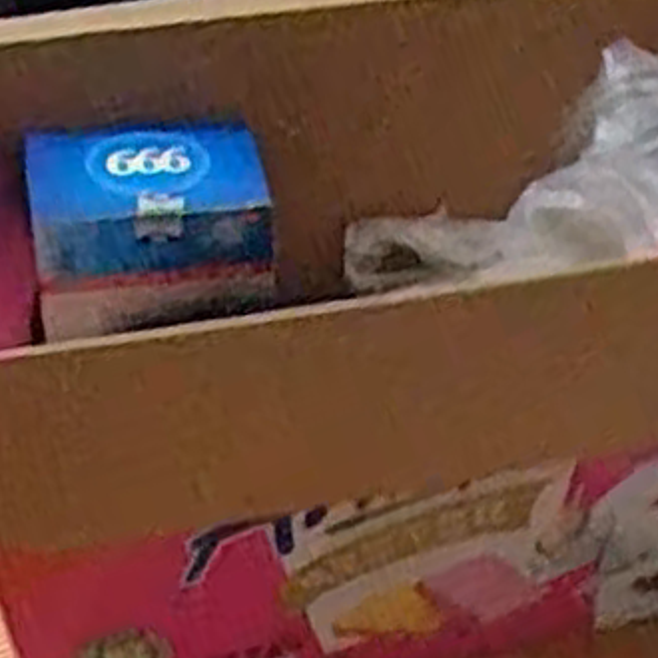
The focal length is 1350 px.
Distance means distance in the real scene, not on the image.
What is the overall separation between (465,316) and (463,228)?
0.149 metres

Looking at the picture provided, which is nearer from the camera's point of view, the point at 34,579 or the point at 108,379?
the point at 108,379

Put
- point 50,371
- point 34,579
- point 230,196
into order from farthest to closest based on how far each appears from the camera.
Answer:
point 230,196 → point 34,579 → point 50,371

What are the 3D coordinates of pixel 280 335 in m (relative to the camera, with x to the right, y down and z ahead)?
(-0.013, 0.002, 0.371)

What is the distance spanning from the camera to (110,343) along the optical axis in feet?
1.194

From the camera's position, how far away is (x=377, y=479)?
1.382ft

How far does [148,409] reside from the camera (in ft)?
1.263

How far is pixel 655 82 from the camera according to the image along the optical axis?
49.2 cm

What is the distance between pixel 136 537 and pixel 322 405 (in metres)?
0.076

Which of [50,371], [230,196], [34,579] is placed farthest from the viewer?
[230,196]

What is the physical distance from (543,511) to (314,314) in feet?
0.442

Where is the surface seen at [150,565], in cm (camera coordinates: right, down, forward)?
(-5.6, 7.5, 43.3)

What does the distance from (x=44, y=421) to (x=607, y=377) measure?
0.167m

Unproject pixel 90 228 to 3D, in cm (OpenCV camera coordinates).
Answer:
(-8.2, -3.5, 47.5)

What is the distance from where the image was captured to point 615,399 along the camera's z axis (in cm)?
41.7

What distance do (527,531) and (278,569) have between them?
0.284 ft

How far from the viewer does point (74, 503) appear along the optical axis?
1.343 ft

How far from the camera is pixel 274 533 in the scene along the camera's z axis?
0.435m

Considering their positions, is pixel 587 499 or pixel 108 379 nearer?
pixel 108 379

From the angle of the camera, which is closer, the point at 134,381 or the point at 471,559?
the point at 134,381

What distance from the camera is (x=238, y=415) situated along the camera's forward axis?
0.391m

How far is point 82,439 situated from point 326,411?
6.9 cm

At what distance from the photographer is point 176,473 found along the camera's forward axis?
40.5cm
